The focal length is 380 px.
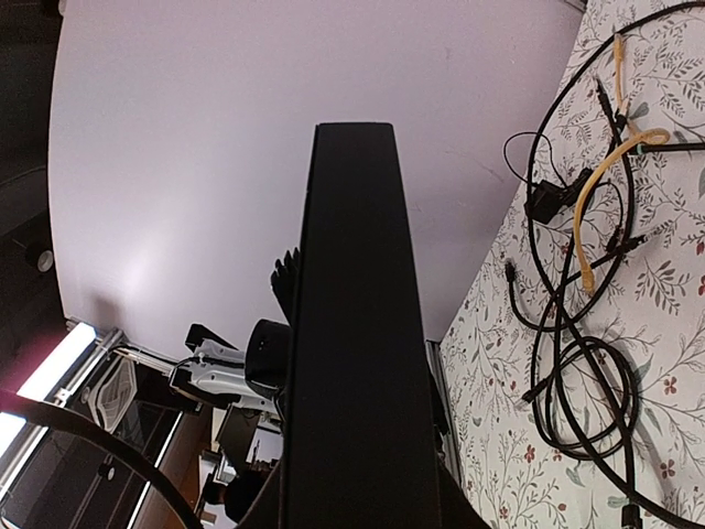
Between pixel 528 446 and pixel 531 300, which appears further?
pixel 531 300

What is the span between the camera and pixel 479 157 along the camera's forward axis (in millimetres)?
605

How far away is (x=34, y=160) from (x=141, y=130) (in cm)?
234.3

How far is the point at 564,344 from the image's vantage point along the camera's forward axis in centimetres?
35.2

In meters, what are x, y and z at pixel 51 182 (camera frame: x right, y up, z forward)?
(-0.688, 0.182, 0.648)

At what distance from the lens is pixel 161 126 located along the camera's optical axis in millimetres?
595

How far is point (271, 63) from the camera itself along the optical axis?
545 millimetres

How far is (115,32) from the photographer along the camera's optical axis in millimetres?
505

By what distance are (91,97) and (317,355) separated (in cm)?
78.6

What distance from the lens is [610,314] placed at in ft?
0.966

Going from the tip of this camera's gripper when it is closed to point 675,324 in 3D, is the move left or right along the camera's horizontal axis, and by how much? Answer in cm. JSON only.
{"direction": "right", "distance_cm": 24.8}

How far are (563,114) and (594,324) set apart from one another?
1.062ft

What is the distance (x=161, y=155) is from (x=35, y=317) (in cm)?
288.5

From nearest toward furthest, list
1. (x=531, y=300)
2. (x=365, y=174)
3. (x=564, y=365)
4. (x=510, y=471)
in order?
(x=365, y=174)
(x=564, y=365)
(x=510, y=471)
(x=531, y=300)

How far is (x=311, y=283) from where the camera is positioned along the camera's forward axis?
0.078 m

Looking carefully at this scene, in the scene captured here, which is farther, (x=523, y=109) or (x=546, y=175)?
(x=523, y=109)

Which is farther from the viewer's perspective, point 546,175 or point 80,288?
point 80,288

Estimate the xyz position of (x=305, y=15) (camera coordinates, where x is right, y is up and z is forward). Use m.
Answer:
(-0.077, 0.391, 0.506)

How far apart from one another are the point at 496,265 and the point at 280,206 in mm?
386

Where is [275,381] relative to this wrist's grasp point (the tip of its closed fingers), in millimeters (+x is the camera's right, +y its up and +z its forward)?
(-65, -45, 199)

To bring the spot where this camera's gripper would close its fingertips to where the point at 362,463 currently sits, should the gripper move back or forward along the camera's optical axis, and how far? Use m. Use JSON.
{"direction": "back", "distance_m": 0.038}

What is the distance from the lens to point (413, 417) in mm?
60

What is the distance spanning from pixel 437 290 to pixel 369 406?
69.0cm

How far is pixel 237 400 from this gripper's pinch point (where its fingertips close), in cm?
43.8

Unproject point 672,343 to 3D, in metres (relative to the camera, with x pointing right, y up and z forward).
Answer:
(0.245, -0.062, 0.212)

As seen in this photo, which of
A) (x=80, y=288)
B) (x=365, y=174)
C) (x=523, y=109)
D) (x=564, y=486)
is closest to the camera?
(x=365, y=174)

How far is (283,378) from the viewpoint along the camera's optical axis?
0.955 ft
